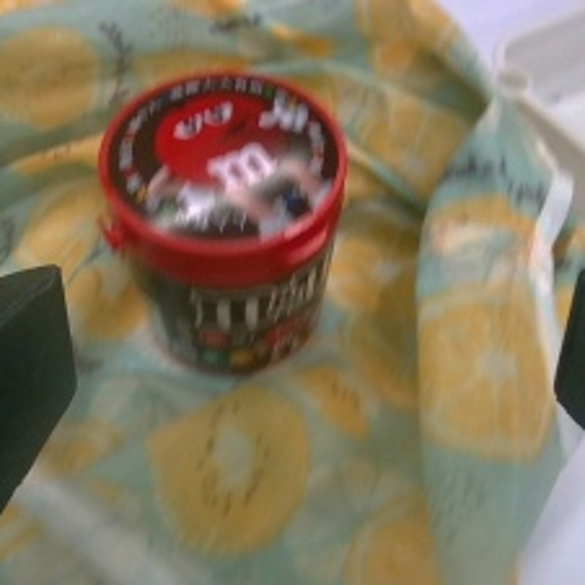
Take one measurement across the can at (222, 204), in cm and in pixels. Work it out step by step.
Physical span ≈ 8.4 cm
Endpoints: (222, 73), (222, 371)
Span in the image = 371 − 73 = 298 px
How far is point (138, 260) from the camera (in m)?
0.14
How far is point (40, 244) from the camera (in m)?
0.20
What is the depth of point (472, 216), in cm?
16.1
